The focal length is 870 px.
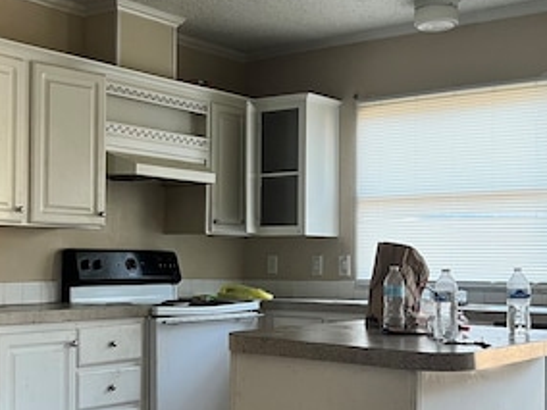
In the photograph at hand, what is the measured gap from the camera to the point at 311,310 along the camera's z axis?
15.4 feet

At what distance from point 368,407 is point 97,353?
1.88 meters

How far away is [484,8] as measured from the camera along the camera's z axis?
468cm

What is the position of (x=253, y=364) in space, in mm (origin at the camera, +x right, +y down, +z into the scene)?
(-58, 457, 2472)

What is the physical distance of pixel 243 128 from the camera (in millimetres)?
5155

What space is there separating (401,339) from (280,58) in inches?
135

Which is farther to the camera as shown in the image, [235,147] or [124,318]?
[235,147]

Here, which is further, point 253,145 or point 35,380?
point 253,145

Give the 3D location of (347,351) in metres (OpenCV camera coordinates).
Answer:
(0.19, 0.38, 2.26)

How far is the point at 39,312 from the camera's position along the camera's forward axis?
355 cm

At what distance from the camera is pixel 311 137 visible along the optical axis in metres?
5.06

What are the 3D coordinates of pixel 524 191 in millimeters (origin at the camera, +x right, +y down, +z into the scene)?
(1302, -66, 4590)

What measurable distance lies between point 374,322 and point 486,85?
2.20 metres

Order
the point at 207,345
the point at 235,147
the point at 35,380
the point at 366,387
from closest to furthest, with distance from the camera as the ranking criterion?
the point at 366,387
the point at 35,380
the point at 207,345
the point at 235,147

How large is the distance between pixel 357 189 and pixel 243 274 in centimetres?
96

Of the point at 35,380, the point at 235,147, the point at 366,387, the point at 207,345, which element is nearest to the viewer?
the point at 366,387

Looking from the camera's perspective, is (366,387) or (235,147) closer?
(366,387)

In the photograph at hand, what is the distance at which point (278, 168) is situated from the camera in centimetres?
518

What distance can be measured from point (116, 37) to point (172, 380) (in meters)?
1.75

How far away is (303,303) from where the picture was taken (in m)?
4.72

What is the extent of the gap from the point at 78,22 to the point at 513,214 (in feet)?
8.15

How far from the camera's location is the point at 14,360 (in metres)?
3.45

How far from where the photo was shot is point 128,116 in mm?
4576
